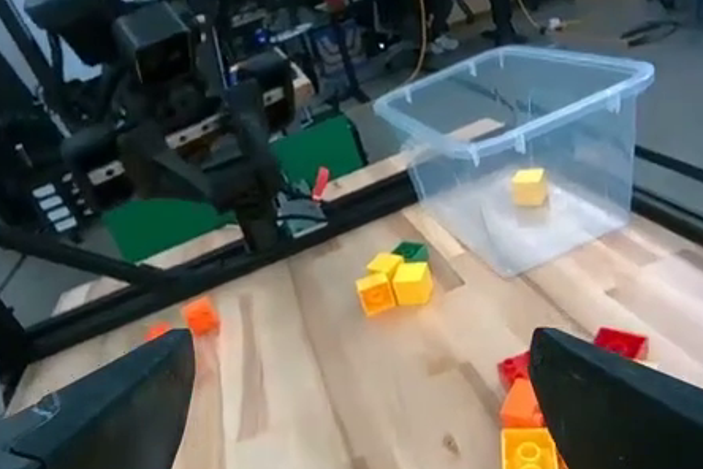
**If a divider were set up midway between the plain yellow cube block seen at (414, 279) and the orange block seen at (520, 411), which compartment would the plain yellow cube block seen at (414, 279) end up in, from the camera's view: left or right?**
left

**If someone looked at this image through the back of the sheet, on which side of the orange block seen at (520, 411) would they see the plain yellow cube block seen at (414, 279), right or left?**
right

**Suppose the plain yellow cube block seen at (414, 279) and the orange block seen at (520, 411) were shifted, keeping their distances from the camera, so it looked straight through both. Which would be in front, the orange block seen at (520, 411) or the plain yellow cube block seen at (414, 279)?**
the orange block

